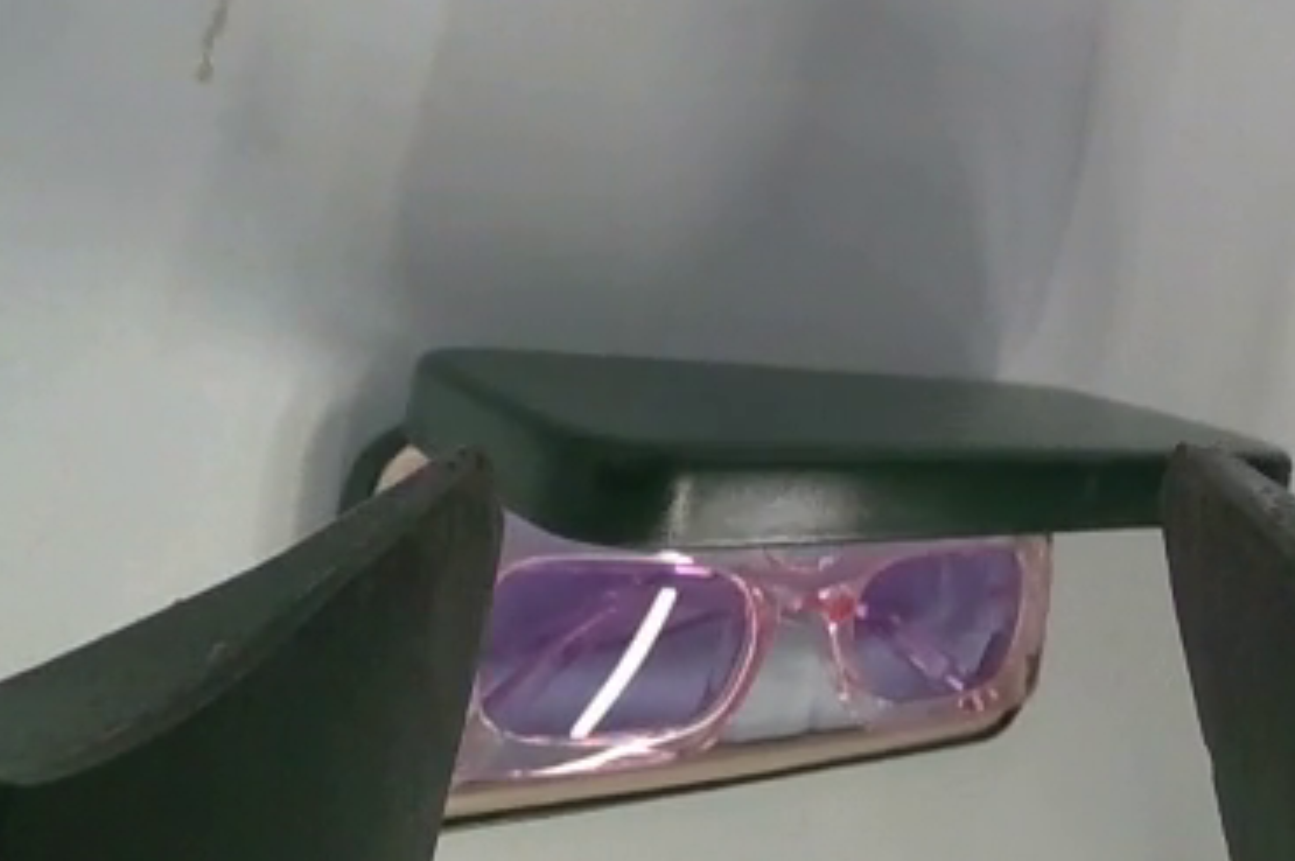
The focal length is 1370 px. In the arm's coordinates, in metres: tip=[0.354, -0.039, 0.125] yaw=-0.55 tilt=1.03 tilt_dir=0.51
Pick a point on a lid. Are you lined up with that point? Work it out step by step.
Lid: at (638, 453)
Where the gripper would land, going straight down: (626, 413)
Error right in the image ~ -0.003 m
Error up in the image ~ -0.004 m
Image right, in the arm's axes = (cos(yaw), sin(yaw)) = (cos(-0.55), sin(-0.55)) = (0.853, -0.523)
Image up, in the arm's axes = (-sin(yaw), cos(yaw)) = (0.523, 0.853)
Move = error right * image right + error up * image up = -0.003 * (0.853, -0.523) + (-0.004) * (0.523, 0.853) = (-0.005, -0.002) m
New position = tip + move = (0.354, -0.039) + (-0.005, -0.002) = (0.349, -0.041) m
Length of the move = sqrt((-0.005)**2 + (-0.002)**2) = 0.005 m
Lined up (within 0.02 m)? 0.005 < 0.02, so yes
